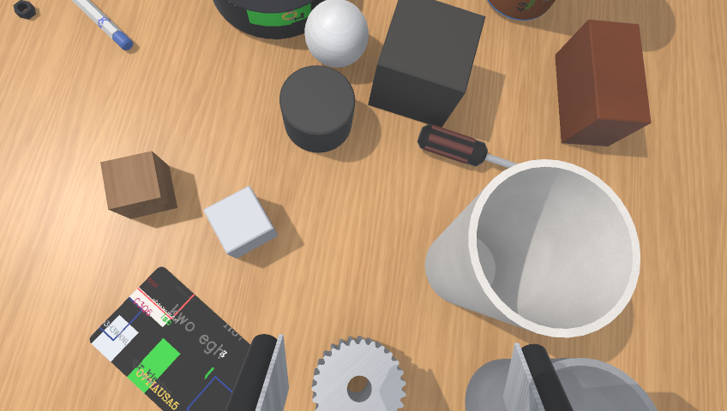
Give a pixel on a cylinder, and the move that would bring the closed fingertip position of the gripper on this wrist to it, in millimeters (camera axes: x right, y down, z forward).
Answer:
[317, 108], offset (-36, -106, 106)

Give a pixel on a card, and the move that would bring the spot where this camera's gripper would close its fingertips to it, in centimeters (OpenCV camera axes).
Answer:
[173,346], offset (-11.6, 2.7, 10.1)

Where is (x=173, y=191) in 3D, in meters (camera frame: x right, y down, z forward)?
(-0.113, -0.008, 0.253)

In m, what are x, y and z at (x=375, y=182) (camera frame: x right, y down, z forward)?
(0.007, -0.014, 0.268)

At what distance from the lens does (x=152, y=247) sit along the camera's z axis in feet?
0.81

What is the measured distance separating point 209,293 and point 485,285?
16.4 cm

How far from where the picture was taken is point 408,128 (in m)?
0.28

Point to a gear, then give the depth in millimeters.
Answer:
(351, 366), 220 millimeters

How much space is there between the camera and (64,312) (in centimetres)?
23.5

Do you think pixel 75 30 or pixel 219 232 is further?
pixel 75 30

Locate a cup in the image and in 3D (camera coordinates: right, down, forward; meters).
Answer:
(540, 251), at (0.089, 0.023, 0.213)

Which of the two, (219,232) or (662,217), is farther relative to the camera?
(662,217)

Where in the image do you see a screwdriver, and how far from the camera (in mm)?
(457, 146), 260 mm

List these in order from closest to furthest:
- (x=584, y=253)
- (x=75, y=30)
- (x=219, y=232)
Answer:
(x=584, y=253), (x=219, y=232), (x=75, y=30)

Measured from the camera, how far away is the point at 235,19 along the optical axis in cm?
26.7

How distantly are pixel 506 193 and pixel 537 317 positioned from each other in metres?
0.05

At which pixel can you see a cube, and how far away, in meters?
(240, 223), 0.227 meters

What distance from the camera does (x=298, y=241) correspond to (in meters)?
0.26

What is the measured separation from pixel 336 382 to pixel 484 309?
0.09m

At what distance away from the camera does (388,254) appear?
0.26 metres

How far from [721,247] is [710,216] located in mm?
22

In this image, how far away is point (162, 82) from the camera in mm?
269

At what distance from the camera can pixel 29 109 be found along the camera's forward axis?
0.26m
